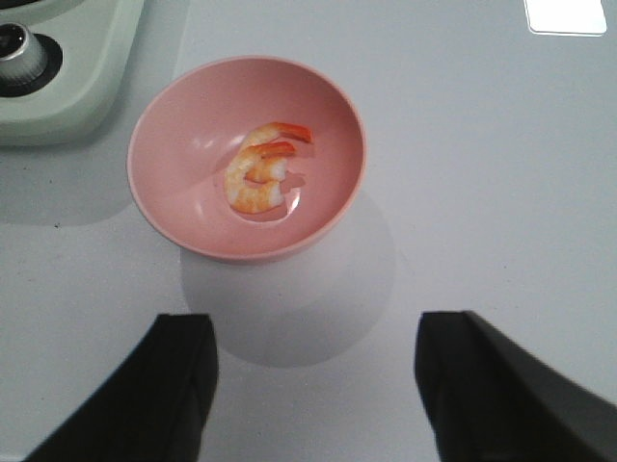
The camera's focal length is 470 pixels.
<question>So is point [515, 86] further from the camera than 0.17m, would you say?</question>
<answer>yes</answer>
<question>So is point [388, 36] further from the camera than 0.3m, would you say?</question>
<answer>yes</answer>
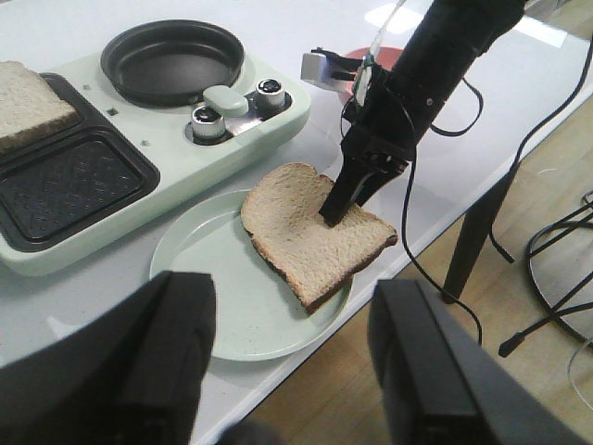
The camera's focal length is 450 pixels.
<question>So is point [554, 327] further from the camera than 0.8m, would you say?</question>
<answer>yes</answer>
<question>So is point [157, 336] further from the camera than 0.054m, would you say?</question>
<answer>yes</answer>
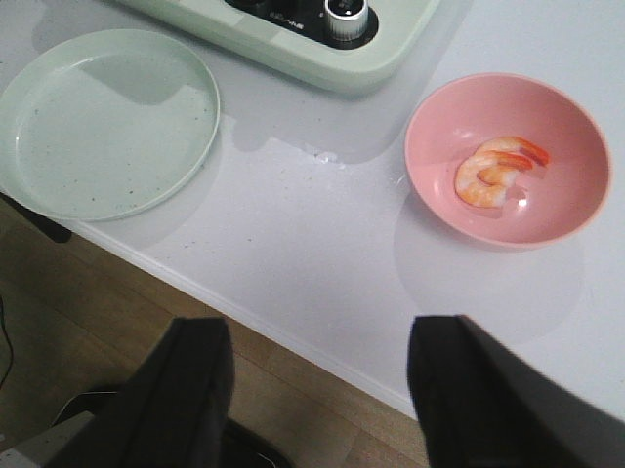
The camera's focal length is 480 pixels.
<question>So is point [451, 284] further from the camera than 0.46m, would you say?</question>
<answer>no</answer>
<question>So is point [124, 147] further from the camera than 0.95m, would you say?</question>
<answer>no</answer>
